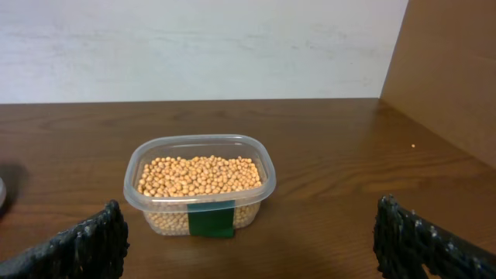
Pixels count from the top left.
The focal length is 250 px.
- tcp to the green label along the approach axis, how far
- Approximately 128 millimetres.
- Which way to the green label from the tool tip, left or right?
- I'd say left.
